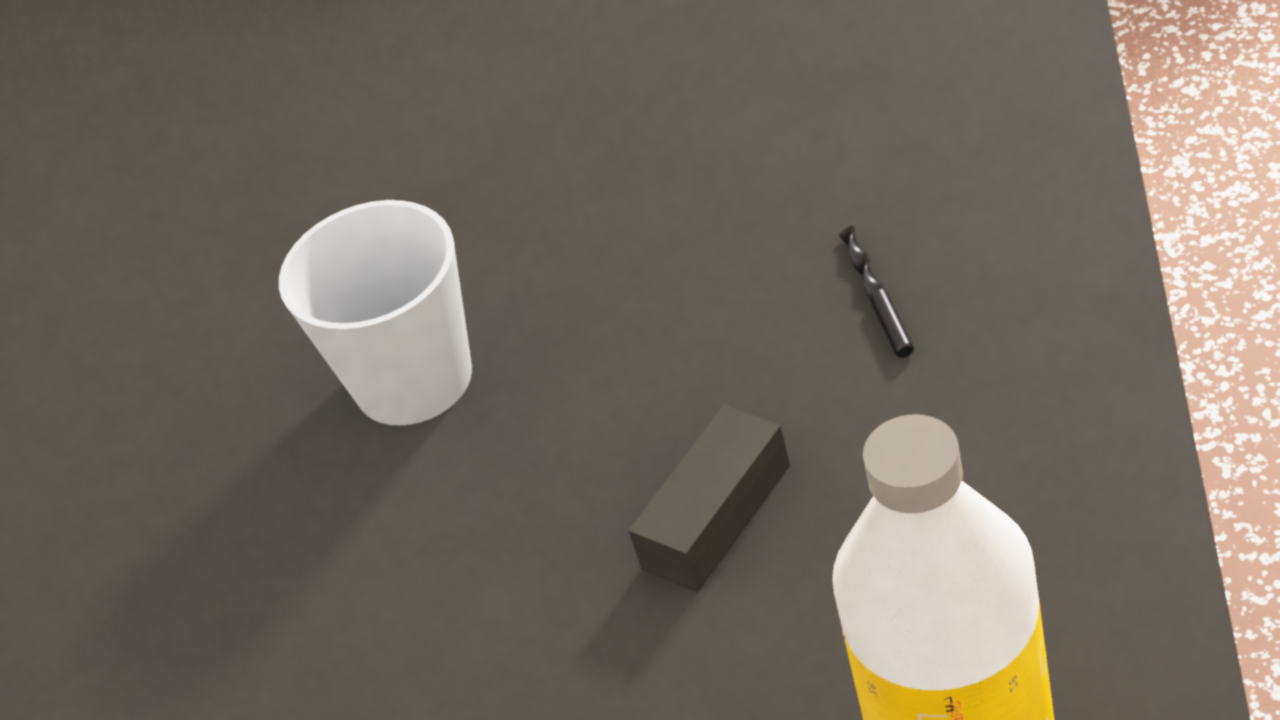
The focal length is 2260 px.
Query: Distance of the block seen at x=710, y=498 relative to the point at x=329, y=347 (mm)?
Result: ~190 mm
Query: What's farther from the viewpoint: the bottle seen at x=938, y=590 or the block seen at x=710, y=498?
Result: The block
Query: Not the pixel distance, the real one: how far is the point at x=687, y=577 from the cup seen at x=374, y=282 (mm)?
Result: ~228 mm
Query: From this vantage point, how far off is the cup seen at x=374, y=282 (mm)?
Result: ~1069 mm
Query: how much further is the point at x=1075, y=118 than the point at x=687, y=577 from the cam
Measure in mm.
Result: ~157 mm
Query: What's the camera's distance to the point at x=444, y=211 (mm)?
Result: ~1154 mm
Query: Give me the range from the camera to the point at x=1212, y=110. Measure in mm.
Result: ~2325 mm
